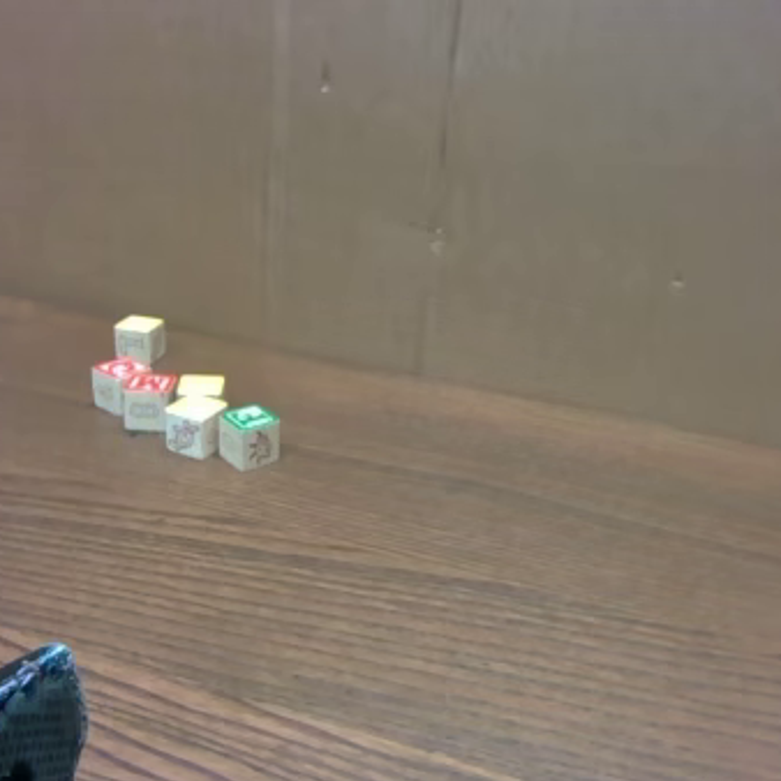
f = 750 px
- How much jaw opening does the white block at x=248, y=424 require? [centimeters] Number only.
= 3.7
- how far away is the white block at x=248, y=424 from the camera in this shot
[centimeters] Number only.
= 47.7
